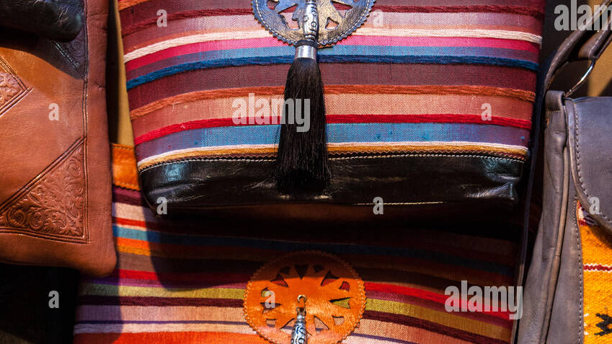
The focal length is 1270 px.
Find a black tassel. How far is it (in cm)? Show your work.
Position in the image: (311, 140)
Endpoints: (302, 192), (308, 40)
Span in pixels = √((308 - 302)² + (192 - 40)²) = 152 px
Actual span ≈ 10.1 cm
Depth = focal length × actual span / span in pixels = 1270 × 10.1 / 152 = 84.4 cm
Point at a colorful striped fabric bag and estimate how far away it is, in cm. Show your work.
Position in the image: (370, 47)
Endpoints: (123, 26), (541, 26)
Span in pixels = 541 - 123 = 418 px
Actual span ≈ 28.6 cm
Depth = focal length × actual span / span in pixels = 1270 × 28.6 / 418 = 86.9 cm
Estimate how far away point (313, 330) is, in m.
0.886
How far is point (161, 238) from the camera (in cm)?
93.0
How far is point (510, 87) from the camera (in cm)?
85.0
